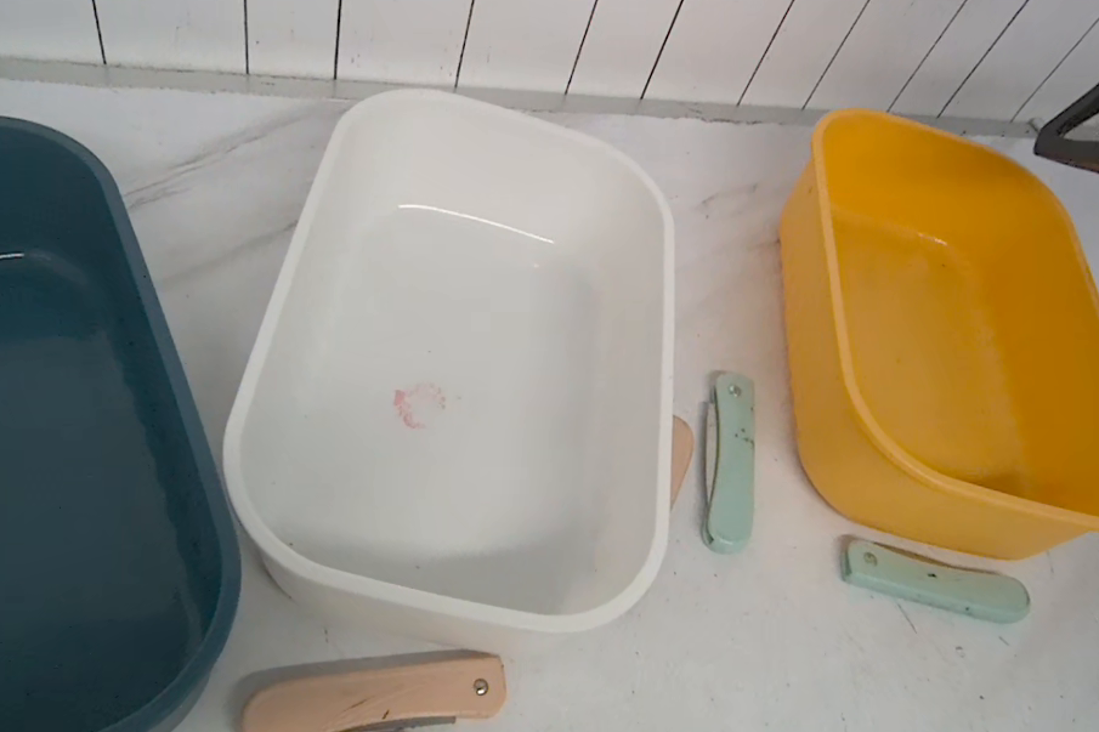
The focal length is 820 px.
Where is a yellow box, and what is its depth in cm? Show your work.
Pixel: (966, 410)
Opposite edges: (884, 114), (1005, 558)
Size in pixels = sqrt((1005 - 884)^2 + (558 - 114)^2) = 460 px
Physical size: about 24.9 cm
Depth = focal length * physical size / size in pixels = 820 * 24.9 / 460 = 44.4 cm
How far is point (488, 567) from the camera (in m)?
0.347
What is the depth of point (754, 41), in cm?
56.1
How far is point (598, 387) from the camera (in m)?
0.401
